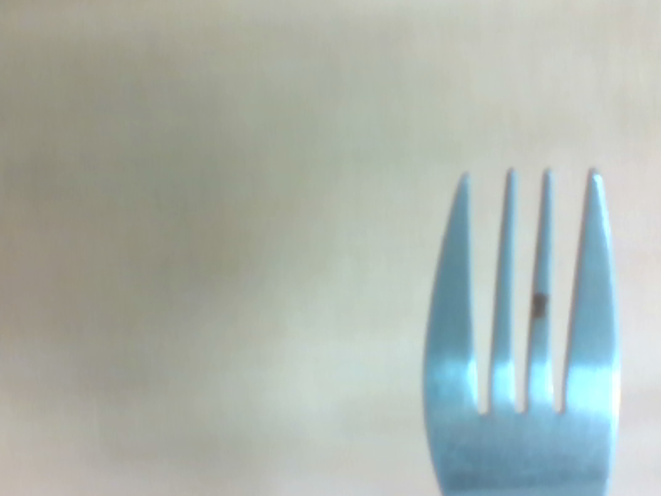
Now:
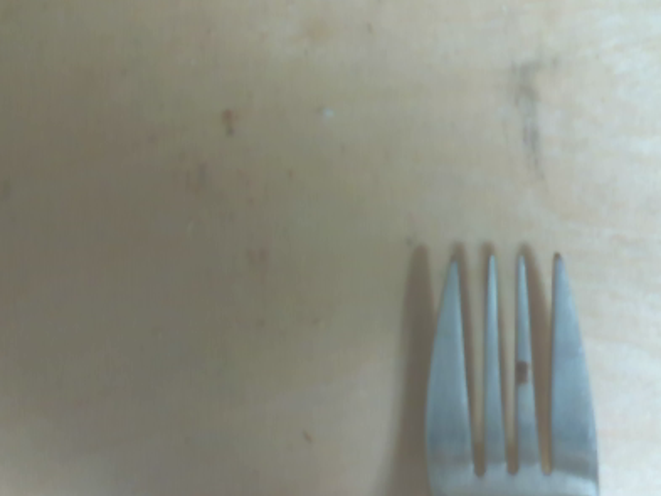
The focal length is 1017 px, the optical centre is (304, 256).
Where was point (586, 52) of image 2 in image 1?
out of view
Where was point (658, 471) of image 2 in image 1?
out of view
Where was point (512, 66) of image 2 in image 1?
out of view
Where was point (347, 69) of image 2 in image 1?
out of view
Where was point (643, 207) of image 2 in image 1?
out of view
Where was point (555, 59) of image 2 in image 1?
out of view
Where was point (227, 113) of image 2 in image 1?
out of view
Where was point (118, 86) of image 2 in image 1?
out of view
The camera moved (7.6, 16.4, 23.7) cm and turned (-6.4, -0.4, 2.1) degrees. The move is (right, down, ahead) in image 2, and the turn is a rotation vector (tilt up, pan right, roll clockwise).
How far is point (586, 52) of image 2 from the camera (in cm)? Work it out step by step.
Match in image 1: out of view, so can't triangulate
Estimated depth ≈ 17.2 cm
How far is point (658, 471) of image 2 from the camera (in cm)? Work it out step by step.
Match in image 1: out of view, so can't triangulate
Estimated depth ≈ 17.4 cm
